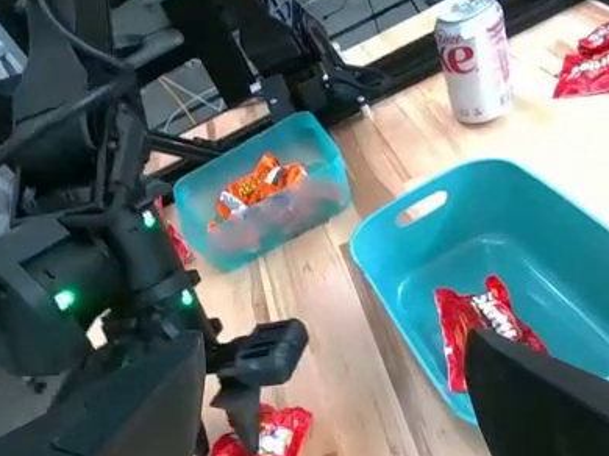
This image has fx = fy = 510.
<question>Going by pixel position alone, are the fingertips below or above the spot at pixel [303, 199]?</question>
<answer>below</answer>
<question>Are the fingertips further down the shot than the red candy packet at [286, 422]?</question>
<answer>no</answer>
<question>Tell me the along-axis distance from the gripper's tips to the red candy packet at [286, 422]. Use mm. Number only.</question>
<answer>233</answer>
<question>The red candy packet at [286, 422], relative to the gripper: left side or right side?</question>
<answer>left</answer>
